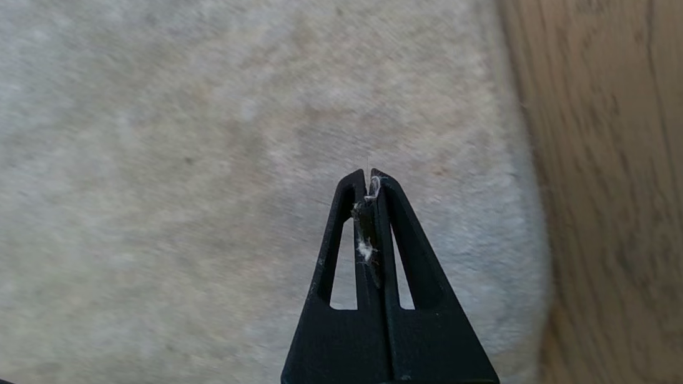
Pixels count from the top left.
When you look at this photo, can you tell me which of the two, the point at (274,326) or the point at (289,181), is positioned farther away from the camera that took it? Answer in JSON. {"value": "point at (274,326)"}
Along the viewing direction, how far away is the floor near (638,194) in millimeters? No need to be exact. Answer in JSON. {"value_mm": 259}
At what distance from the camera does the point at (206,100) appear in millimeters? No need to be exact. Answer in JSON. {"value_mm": 274}
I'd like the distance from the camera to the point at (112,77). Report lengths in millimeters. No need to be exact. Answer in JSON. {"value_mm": 279}
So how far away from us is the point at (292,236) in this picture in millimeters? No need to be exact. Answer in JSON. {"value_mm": 307}
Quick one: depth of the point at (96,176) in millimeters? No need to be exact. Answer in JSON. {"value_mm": 315}
